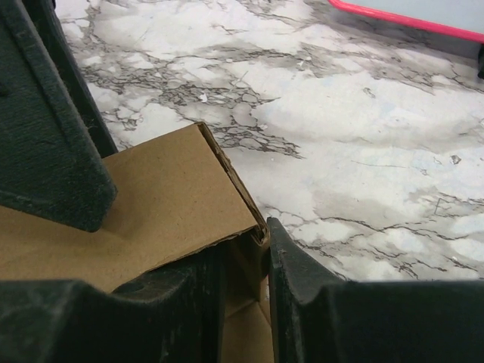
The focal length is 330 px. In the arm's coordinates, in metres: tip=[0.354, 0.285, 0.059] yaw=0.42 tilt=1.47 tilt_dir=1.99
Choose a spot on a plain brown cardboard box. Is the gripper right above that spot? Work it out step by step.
Plain brown cardboard box: at (184, 208)
Spot straight below the gripper: (246, 225)
Gap right in the image ~ -0.016 m
Gap up in the image ~ -0.018 m (measured parallel to the ground, though from here the point appears above the landing spot)
Image right, in the arm's axes = (cos(yaw), sin(yaw)) = (cos(0.42), sin(0.42)) = (0.913, 0.408)
Image up, in the arm's axes = (-sin(yaw), cos(yaw)) = (-0.408, 0.913)
Move = gap right * image right + gap up * image up = -0.016 * (0.913, 0.408) + (-0.018) * (-0.408, 0.913) = (-0.007, -0.023) m
Goal = tip + move = (0.354, 0.285) + (-0.007, -0.023) = (0.347, 0.262) m
Length of the move = sqrt((-0.007)**2 + (-0.023)**2) = 0.024 m
Lined up (within 0.02 m)? 0.024 >= 0.02, so no
